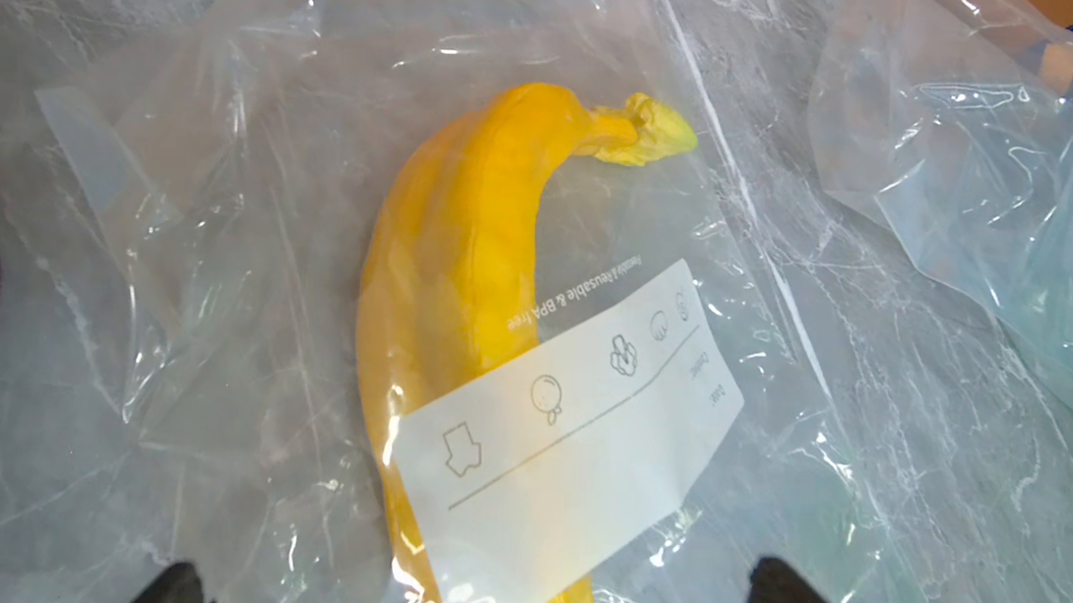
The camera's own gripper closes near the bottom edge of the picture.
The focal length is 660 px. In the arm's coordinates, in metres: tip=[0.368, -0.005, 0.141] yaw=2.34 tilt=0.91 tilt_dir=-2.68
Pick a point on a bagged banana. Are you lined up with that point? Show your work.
Bagged banana: pixel (477, 407)
Where the gripper would land if it went straight down: (332, 545)
Error right in the picture ≈ 0.020 m
Error up in the picture ≈ 0.032 m
Picture right, in the arm's axes = (cos(yaw), sin(yaw)) = (cos(2.34), sin(2.34)) = (-0.696, 0.718)
Picture up, in the arm's axes = (-sin(yaw), cos(yaw)) = (-0.718, -0.696)
Move = error right · picture right + error up · picture up = 0.020 · (-0.696, 0.718) + 0.032 · (-0.718, -0.696) = (-0.037, -0.008) m
Goal = tip + move = (0.368, -0.005) + (-0.037, -0.008) = (0.331, -0.013) m
Length of the move = √((-0.037)² + (-0.008)²) = 0.038 m
Lined up (within 0.02 m)? 0.038 ≥ 0.02, so no
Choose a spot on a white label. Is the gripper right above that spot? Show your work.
White label: pixel (563, 452)
Where the gripper would land if it went straight down: (332, 545)
Error right in the picture ≈ 0.045 m
Error up in the picture ≈ 0.023 m
Picture right, in the arm's axes = (cos(yaw), sin(yaw)) = (cos(2.34), sin(2.34)) = (-0.696, 0.718)
Picture up, in the arm's axes = (-sin(yaw), cos(yaw)) = (-0.718, -0.696)
Move = error right · picture right + error up · picture up = 0.045 · (-0.696, 0.718) + 0.023 · (-0.718, -0.696) = (-0.048, 0.016) m
Goal = tip + move = (0.368, -0.005) + (-0.048, 0.016) = (0.320, 0.011) m
Length of the move = √((-0.048)² + 0.016²) = 0.051 m
Lined up (within 0.02 m)? 0.051 ≥ 0.02, so no
